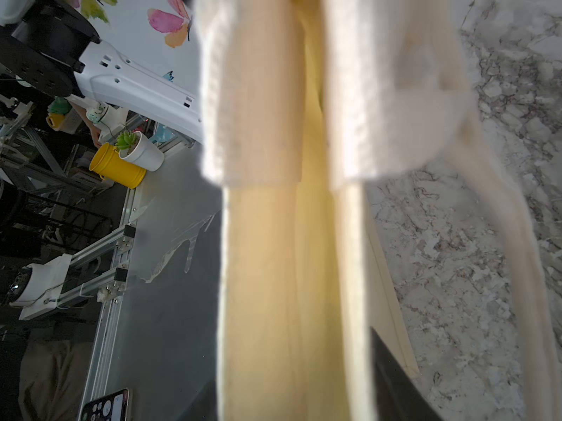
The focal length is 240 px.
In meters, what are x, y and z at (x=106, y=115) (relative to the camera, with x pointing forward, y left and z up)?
(1.095, 0.756, 0.386)

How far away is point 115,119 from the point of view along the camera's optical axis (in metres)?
1.111

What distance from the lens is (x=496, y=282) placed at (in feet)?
0.876

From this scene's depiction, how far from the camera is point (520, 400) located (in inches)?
8.90

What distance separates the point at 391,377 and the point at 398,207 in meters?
0.337

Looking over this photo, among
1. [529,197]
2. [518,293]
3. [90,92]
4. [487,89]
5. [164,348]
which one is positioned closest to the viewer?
[518,293]

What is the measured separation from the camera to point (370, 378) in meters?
0.065

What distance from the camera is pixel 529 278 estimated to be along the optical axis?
247 millimetres

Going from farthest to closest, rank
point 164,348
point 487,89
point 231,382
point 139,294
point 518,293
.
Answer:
1. point 139,294
2. point 164,348
3. point 487,89
4. point 518,293
5. point 231,382

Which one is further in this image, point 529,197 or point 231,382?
point 529,197

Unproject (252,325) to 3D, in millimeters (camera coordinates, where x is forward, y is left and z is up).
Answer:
(63, 7, -28)

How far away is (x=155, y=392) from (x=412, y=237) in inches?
20.85

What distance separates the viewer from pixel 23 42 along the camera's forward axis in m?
0.275

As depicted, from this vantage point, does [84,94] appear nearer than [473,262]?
No

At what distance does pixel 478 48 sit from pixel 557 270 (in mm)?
365

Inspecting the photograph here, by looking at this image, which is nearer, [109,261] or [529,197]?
[529,197]

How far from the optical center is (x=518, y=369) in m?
0.233

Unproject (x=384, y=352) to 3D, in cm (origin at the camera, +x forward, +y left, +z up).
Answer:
(7.5, -3.4, -4.3)

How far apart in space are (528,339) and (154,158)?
34.84 inches

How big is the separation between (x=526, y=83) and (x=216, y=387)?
52.2 centimetres

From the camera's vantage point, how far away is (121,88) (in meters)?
0.321

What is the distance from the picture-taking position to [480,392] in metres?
0.243

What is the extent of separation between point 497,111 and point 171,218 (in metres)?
0.712
